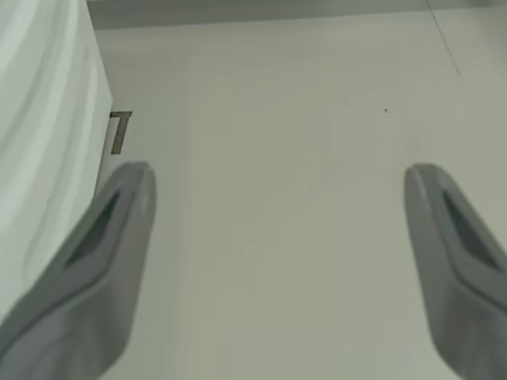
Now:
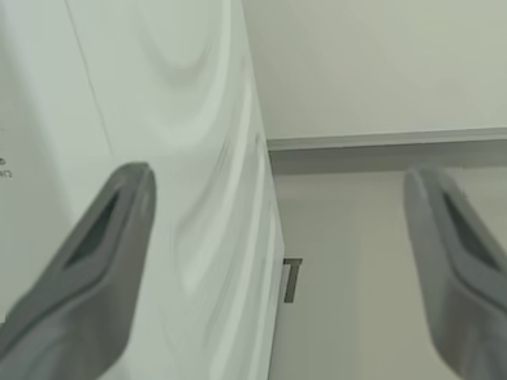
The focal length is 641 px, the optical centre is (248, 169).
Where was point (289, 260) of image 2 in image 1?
[117, 113]
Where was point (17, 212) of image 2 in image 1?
out of view
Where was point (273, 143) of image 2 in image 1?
out of view
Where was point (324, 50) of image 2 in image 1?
out of view
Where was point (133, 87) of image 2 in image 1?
out of view
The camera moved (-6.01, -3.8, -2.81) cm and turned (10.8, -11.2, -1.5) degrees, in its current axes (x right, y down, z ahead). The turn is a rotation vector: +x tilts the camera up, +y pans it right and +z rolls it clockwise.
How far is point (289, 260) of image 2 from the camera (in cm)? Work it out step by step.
Match in image 1: (117, 113)
Lens distortion: small
With the camera's turn undone = (117, 113) rotated by (-10.8, 11.2, 1.5) degrees = (244, 233)
Parallax in x = 244 - 289 = -45 px
Pixels from centre = 244 - 248 = -4 px
Depth = (focal length × move right - pixels from centre × move ahead) / parallax = (641 × (-6.01) - (-4) × (-2.81)) / (-45) = (-3852.41 - 11.24) / (-45) = -3863.65 / (-45) = 85.9 cm
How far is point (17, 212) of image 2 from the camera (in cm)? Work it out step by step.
Match in image 1: out of view, so can't triangulate
Depth by eye ≈ 28.6 cm
